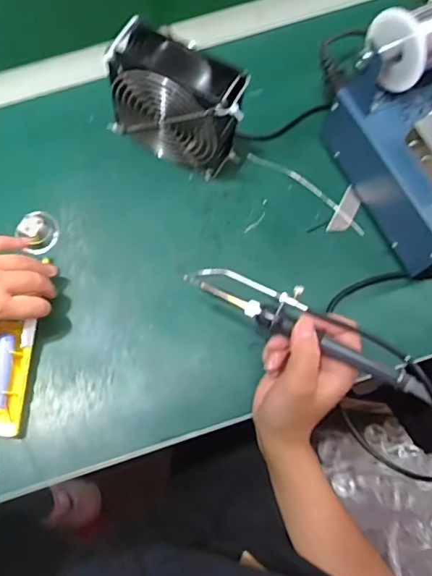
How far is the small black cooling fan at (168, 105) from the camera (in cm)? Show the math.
Opposite edges: (104, 63), (235, 133)
Real size: about 14.4 cm
Size in pixels = sqrt((235 - 104)^2 + (133 - 63)^2) = 149 px
Focal length: about 500 px
Distance from the camera = focal length * real size / size in pixels = 500 * 14.4 / 149 = 48.3 cm
